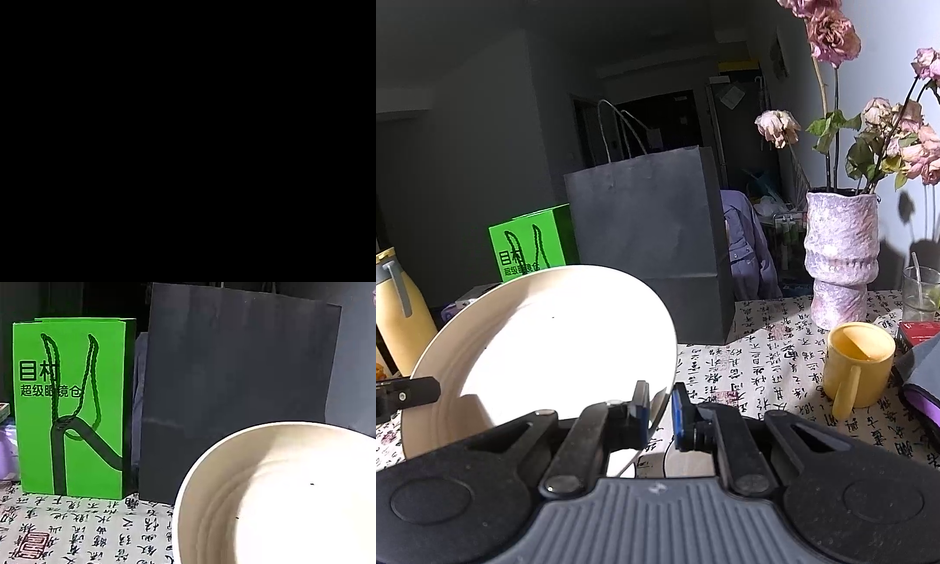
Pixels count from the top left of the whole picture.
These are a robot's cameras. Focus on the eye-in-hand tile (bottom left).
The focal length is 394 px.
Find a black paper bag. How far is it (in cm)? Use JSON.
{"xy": [237, 392], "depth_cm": 53.8}
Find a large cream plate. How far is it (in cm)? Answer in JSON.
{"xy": [347, 529], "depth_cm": 22.9}
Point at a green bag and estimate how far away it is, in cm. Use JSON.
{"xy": [74, 408], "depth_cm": 55.8}
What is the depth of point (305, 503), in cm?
23.4
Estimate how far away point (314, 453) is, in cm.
24.9
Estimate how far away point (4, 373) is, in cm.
259.1
